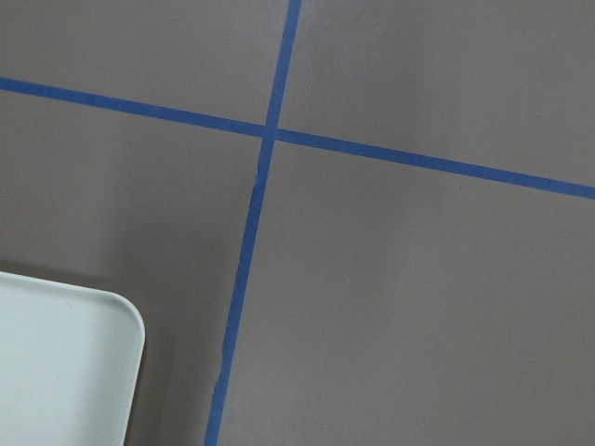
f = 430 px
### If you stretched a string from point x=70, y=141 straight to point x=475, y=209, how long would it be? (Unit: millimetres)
338 mm

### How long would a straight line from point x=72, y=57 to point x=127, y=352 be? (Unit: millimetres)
245 mm

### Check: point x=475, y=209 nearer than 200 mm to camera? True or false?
false

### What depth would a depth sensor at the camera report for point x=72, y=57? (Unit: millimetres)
353 mm

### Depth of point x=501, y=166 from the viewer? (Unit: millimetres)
361 mm

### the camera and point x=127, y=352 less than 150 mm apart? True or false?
false

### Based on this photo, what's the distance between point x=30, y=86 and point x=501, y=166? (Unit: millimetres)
396 mm

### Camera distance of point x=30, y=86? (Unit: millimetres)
350 mm

